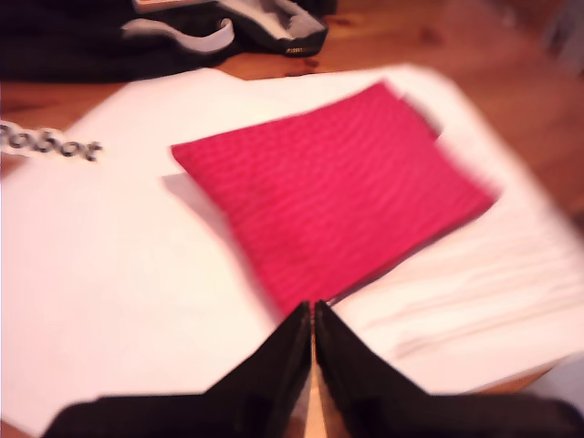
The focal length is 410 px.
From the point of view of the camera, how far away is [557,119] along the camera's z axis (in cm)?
42.1

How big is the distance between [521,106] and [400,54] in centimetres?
13.7

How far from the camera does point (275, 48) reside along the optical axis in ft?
1.339

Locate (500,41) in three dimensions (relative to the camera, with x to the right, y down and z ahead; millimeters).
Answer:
(251, -227, 515)

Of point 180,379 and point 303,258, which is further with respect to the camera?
point 303,258

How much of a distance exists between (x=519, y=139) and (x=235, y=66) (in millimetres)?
274

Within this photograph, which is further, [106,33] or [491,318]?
[106,33]

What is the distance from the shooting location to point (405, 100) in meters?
0.344

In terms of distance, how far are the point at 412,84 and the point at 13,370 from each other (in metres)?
0.394

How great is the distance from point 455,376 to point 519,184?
0.625 ft

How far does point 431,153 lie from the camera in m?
0.312

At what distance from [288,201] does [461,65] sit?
32.9 centimetres

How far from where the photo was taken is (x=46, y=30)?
0.317 meters

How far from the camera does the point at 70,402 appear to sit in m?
0.188

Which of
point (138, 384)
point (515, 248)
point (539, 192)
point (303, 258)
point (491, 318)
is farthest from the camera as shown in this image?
point (539, 192)

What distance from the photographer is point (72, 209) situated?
0.254 meters

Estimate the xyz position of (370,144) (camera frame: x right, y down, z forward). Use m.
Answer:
(0.050, -0.055, 0.283)

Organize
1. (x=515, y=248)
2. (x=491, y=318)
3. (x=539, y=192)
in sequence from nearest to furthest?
1. (x=491, y=318)
2. (x=515, y=248)
3. (x=539, y=192)

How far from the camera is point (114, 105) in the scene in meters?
0.322

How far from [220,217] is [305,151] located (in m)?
0.070

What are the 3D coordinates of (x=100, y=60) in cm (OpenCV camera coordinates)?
(-15.7, -13.0, 33.1)

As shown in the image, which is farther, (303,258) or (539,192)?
(539,192)

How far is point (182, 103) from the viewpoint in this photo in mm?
338
